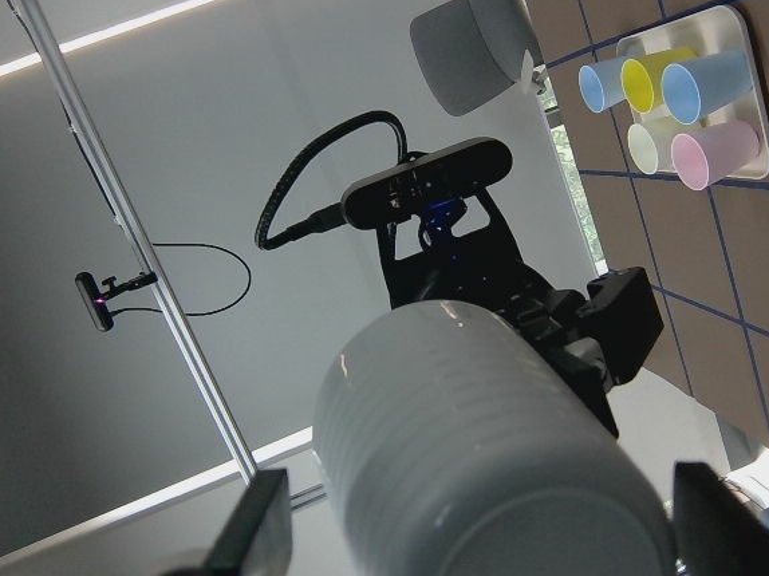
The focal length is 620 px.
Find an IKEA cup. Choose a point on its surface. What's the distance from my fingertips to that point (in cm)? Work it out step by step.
Where the fingertips would meet: at (477, 478), depth ≈ 16.0 cm
IKEA cup: at (713, 153), depth ≈ 75.9 cm
Ahead = object depth − fingertip depth = 75.9 − 16.0 = 59.9 cm
Right of the fingertips ≈ 33.2 cm
Down from the fingertips ≈ -18.1 cm
Straight-line distance = √(ahead² + right² + down²) = √(59.9² + 33.2² + (-18.1)²) = 70.8 cm
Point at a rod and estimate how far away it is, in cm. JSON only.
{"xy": [31, 10], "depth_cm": 114.6}
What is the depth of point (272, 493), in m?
0.133
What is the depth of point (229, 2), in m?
2.242
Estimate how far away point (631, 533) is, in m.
0.127
